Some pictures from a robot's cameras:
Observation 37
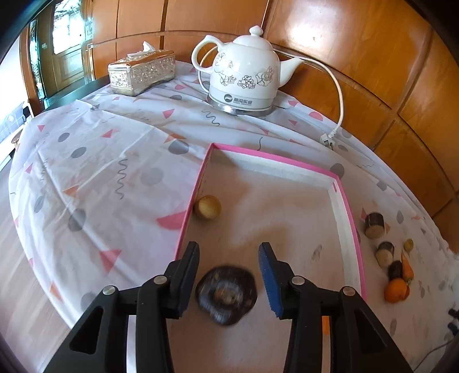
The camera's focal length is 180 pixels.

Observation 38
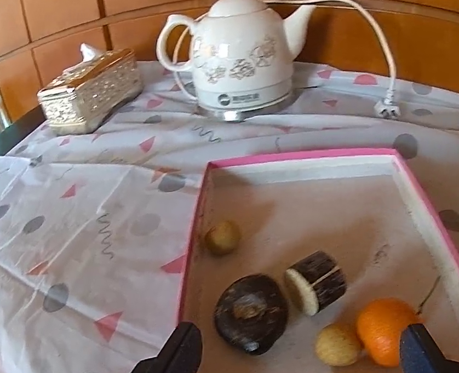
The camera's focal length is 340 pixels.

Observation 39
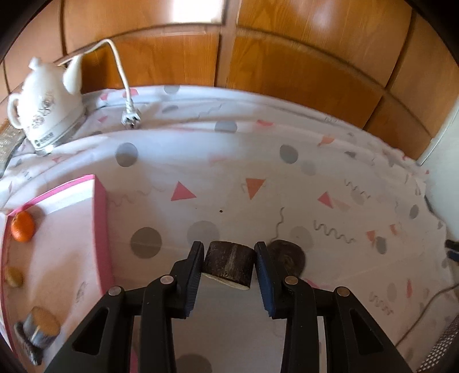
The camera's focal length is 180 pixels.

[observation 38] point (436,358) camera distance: 2.8 in
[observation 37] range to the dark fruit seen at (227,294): 4.5 in
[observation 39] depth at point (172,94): 10.9 in
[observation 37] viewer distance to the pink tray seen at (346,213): 7.3 in
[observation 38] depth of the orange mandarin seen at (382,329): 6.1 in
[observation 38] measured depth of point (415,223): 10.0 in
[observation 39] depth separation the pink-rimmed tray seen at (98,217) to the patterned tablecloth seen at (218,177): 3.0 in
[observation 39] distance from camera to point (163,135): 7.8 in
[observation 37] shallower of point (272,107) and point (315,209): point (315,209)
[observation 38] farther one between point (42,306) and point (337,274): point (42,306)
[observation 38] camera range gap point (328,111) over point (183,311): 9.9 in
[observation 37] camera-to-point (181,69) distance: 17.3 in
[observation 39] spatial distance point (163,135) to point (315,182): 8.4 in
